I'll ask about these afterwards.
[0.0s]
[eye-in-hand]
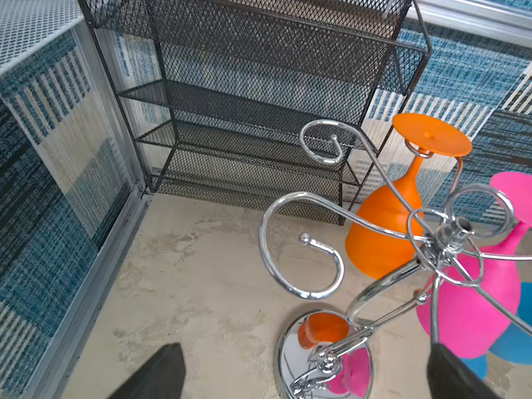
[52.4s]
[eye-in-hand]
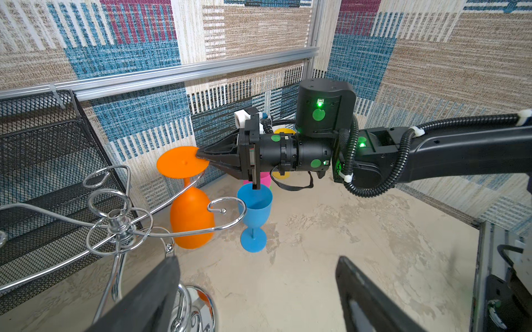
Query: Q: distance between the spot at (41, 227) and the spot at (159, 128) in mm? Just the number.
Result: 327
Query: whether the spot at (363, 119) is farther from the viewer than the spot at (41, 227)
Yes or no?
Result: Yes
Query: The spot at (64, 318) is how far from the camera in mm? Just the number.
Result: 391
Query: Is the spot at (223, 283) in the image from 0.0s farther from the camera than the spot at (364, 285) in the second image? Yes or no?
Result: Yes
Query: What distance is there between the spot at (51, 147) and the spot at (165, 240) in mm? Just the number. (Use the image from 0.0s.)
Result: 205
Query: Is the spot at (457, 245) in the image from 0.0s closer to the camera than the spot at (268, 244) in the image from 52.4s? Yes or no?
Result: Yes
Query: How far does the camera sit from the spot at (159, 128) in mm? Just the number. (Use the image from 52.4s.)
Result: 523
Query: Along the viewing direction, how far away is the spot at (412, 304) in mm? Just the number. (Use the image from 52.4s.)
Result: 420
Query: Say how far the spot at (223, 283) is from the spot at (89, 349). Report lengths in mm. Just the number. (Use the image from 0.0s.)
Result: 190
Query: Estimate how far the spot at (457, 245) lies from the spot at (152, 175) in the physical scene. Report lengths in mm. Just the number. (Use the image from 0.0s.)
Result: 527
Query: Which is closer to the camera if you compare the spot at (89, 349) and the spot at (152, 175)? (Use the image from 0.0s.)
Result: spot at (89, 349)
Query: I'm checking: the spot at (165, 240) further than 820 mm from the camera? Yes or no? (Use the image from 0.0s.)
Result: No
